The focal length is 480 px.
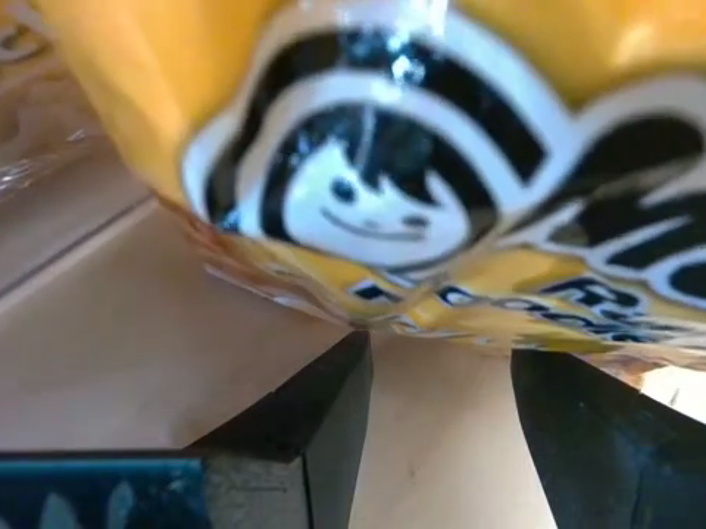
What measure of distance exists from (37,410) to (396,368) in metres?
0.07

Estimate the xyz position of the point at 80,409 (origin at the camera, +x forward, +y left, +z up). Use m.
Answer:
(0.093, 0.051, -0.027)

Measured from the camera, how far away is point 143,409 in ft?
0.31

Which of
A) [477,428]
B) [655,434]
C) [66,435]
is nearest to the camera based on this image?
[655,434]

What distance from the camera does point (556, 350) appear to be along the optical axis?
0.09 metres

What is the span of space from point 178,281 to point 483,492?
0.08m

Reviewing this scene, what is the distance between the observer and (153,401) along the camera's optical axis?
0.10m

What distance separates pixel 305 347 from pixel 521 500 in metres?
0.06

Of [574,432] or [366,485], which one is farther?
[366,485]

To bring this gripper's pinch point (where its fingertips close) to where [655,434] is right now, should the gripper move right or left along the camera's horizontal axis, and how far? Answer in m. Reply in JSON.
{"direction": "right", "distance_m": 0.019}

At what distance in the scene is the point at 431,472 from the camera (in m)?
0.10

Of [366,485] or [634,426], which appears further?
[366,485]

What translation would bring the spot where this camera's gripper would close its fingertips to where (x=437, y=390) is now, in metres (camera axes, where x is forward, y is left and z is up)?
(0.004, 0.000, -0.010)

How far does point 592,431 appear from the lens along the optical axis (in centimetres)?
6.7

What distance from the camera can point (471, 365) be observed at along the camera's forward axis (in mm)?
116

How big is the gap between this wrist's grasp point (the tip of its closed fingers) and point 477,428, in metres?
0.02

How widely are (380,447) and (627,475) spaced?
0.06 m

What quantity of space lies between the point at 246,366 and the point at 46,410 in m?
0.04

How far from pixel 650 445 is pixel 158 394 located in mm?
86

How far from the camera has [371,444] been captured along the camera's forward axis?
0.341 ft

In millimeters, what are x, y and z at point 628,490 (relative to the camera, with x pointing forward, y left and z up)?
(57, -35, -29)

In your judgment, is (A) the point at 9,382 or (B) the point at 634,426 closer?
(B) the point at 634,426

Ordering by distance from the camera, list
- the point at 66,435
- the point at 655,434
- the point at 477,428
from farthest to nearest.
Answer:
the point at 477,428 > the point at 66,435 > the point at 655,434

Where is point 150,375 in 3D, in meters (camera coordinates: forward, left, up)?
(0.097, 0.040, -0.022)

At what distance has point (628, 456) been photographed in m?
0.06

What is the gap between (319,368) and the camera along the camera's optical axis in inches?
3.36
